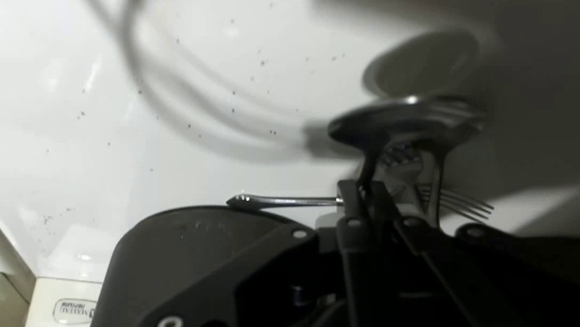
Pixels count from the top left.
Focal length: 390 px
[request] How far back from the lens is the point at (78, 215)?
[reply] ~318 mm
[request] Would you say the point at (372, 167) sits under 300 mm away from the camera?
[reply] yep
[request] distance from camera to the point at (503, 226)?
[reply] ~309 mm
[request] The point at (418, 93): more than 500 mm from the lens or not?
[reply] nope
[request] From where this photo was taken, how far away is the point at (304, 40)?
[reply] ~176 mm
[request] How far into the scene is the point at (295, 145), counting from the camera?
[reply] ~234 mm
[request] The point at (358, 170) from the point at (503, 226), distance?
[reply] ~145 mm
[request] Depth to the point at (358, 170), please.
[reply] ~251 mm
